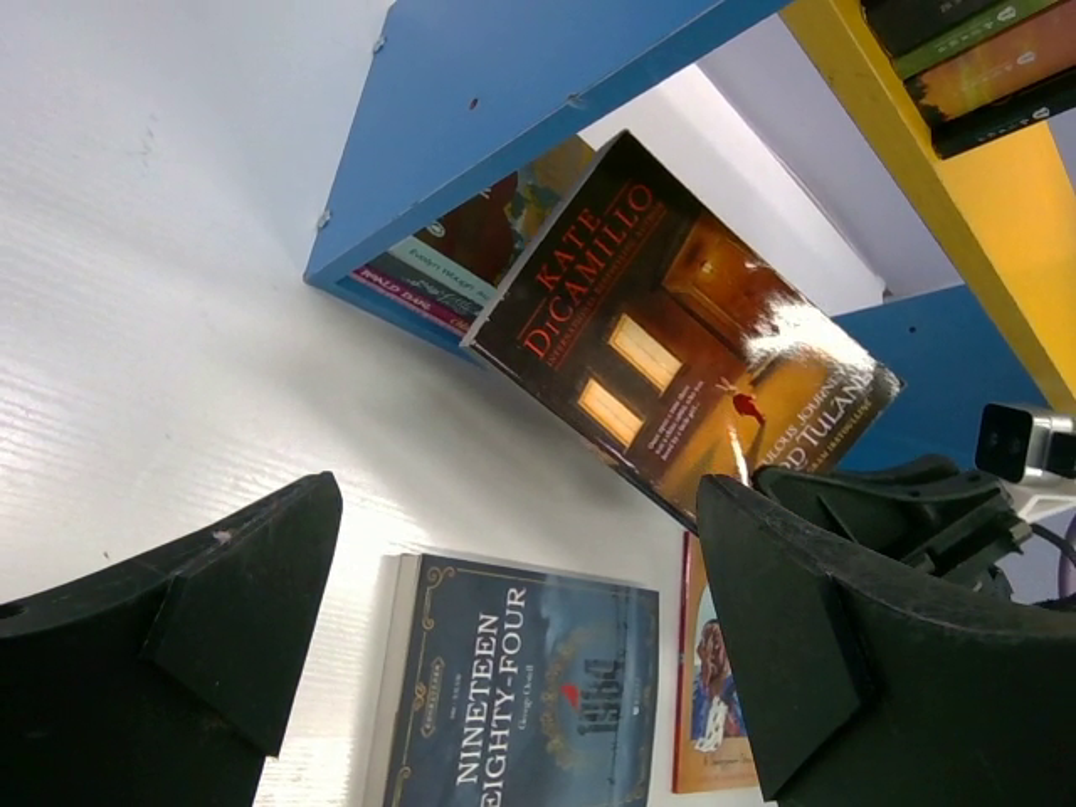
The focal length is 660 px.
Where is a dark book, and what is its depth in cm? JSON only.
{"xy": [1051, 96], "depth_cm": 19.1}
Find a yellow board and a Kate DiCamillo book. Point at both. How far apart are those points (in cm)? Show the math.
Yellow board: pixel (996, 202), depth ≈ 27.3 cm
Kate DiCamillo book: pixel (636, 318), depth ≈ 31.6 cm
Offset across the image ≈ 15.1 cm
Depth offset = 31.6 - 27.3 = 4.3 cm
Total distance = sqrt(offset across the image^2 + depth offset^2) = sqrt(15.1^2 + 4.3^2) = 15.7 cm
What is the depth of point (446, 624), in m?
0.350
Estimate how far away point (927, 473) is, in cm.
36.4
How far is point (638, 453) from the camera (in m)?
0.324
